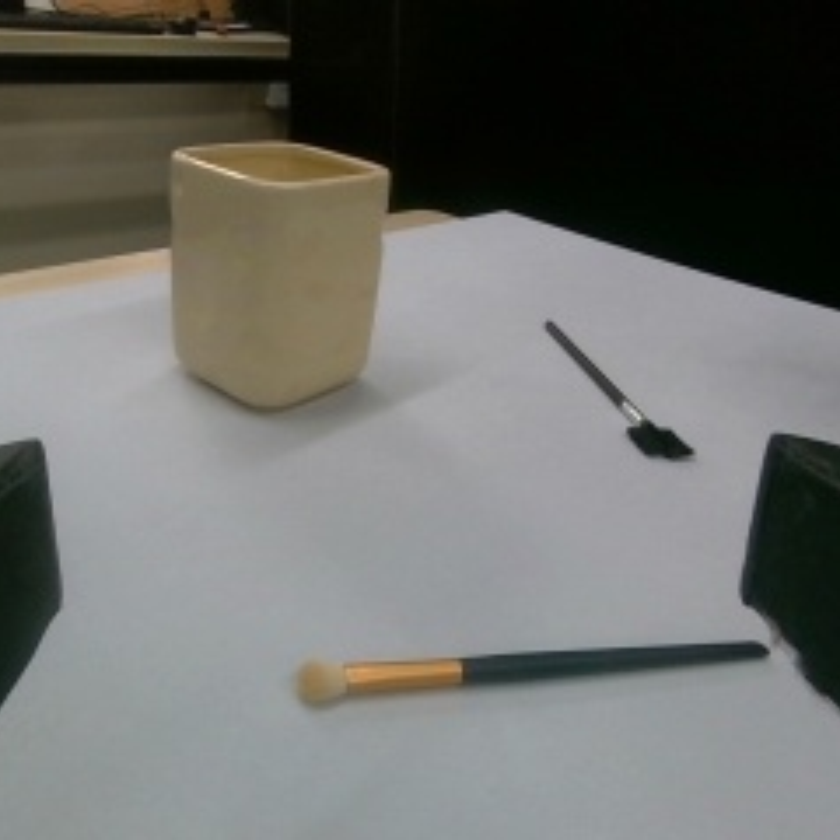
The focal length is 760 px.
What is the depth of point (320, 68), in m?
1.447
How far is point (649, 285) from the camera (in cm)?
59.5
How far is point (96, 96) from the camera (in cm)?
155.2
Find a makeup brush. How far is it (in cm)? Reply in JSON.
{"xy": [327, 680], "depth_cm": 22.2}
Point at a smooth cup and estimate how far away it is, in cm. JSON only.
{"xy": [278, 201], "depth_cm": 31.1}
